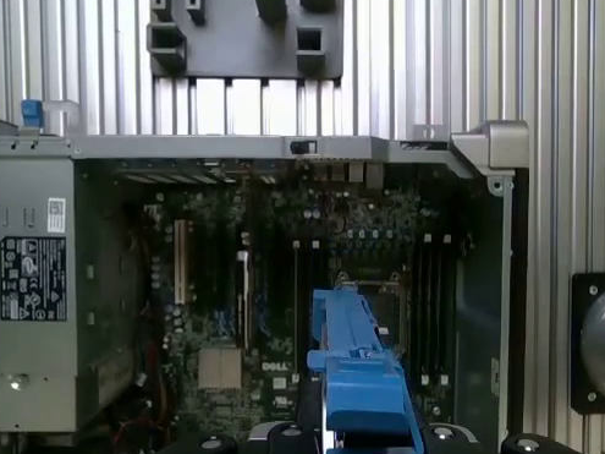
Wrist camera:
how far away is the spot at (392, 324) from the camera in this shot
20.2 inches.
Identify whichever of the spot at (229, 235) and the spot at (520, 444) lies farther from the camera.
The spot at (229, 235).
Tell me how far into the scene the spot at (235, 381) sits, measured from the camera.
20.1 inches.
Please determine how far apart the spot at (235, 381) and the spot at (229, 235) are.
6.1 inches.
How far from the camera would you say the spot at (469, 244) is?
18.6 inches.
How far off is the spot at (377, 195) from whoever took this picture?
20.2 inches.
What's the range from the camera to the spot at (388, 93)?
21.0 inches.
